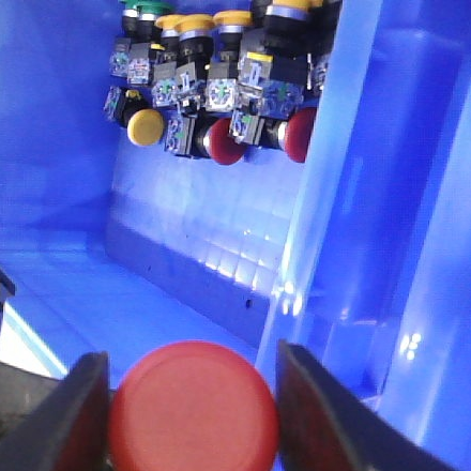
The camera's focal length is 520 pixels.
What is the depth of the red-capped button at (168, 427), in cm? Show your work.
Real size ≈ 3.3 cm
Endpoints: (109, 427), (277, 427)
Size in the image = 277 - 109 = 168 px
Depth = focal length × real size / size in the image = 520 × 3.3 / 168 = 10.2 cm
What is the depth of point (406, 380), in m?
0.152
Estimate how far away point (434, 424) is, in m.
0.151
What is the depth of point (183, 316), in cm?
44.5
